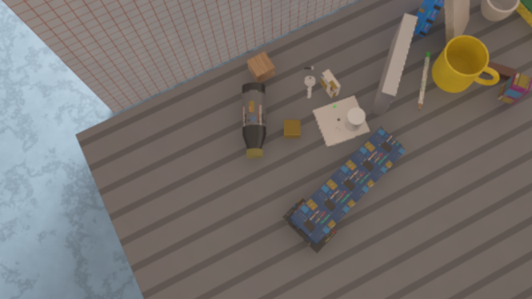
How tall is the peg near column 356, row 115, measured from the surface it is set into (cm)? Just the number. 5
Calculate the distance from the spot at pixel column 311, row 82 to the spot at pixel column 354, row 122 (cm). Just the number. 13
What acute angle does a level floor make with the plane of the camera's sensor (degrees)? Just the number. 13
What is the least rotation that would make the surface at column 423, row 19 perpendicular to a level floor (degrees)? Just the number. 0
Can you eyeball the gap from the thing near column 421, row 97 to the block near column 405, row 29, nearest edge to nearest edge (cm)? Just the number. 5
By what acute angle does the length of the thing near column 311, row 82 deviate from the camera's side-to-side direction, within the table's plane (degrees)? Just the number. 84
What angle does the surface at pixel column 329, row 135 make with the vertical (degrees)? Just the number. 89
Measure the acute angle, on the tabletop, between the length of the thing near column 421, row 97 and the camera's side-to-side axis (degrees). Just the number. 77
